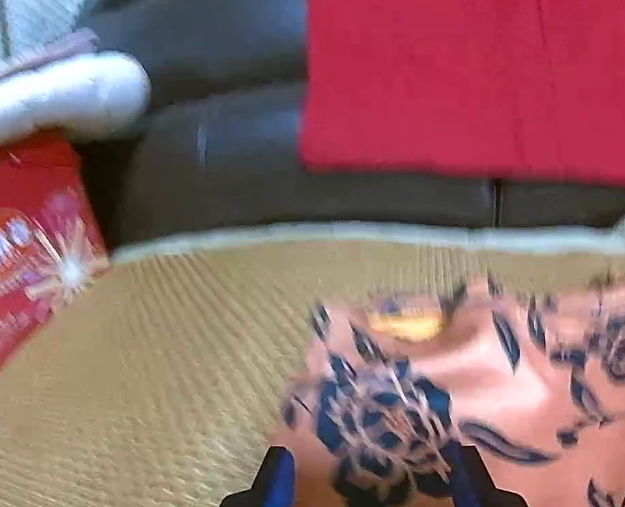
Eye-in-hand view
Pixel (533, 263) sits 12 inches from the camera.
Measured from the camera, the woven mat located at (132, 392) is 9 inches away.
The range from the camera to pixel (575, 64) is 15 inches.
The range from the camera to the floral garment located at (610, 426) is 6 inches.
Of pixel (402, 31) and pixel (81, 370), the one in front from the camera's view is pixel (81, 370).
